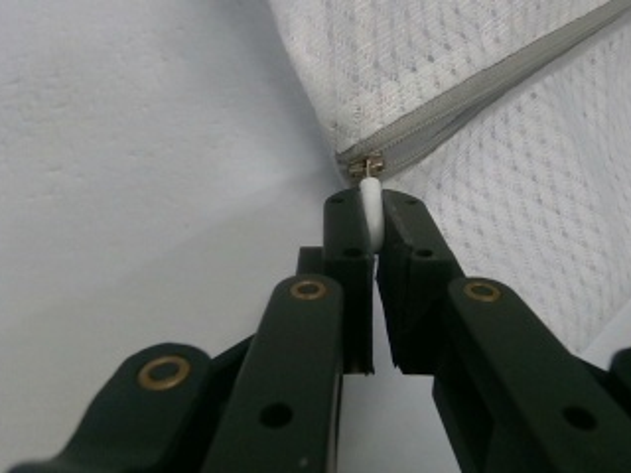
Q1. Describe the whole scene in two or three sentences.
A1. A dark gripper with two jaws holds the white pull tab of a zipper. The zipper has grey tape and runs along the edge of a white, textured fabric item. The fabric rests on a plain white surface.

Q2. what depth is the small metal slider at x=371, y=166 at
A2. Approximately 115 millimetres.

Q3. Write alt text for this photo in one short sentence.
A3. A dark robotic gripper pinches the white pull of a zipper on white textured fabric.

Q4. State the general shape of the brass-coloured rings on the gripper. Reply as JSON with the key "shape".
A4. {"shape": "circular"}

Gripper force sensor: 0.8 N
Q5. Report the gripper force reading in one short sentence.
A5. The gripper force sensor reads 0.8 N.

